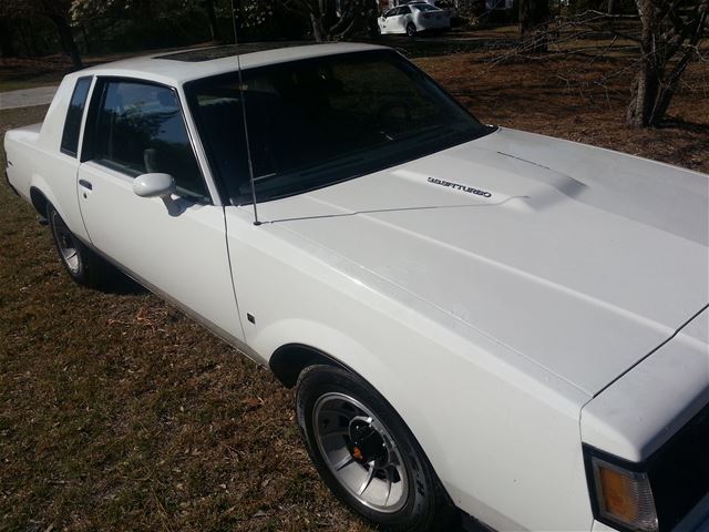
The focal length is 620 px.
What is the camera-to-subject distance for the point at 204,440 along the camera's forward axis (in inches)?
117

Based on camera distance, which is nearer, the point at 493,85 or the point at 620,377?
the point at 620,377

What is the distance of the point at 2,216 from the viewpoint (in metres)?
6.57

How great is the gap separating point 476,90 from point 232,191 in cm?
905

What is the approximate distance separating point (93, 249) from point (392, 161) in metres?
2.17

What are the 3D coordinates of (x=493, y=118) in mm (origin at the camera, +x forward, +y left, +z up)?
(8719, -1964, 2090)

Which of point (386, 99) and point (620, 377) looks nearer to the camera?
point (620, 377)

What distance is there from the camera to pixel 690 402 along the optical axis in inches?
60.9

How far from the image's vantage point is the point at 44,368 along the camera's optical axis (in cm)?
368

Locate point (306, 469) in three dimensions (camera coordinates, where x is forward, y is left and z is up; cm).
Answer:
(276, 22, -91)

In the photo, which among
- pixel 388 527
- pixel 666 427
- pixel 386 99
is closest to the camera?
pixel 666 427

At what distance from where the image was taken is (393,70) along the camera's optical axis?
3.65 metres

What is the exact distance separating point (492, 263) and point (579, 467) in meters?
0.76

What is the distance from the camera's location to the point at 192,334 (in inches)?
154

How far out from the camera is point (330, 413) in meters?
2.38

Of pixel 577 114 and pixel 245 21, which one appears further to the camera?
pixel 245 21

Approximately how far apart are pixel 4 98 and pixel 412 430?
18.9m

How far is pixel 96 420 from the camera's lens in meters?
3.19

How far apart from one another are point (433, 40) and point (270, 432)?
22.5m

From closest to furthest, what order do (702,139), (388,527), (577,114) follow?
(388,527), (702,139), (577,114)

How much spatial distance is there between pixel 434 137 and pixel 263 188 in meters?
1.02

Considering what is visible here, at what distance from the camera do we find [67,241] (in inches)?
179

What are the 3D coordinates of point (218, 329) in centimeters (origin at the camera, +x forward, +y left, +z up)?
(295, 65, -30)
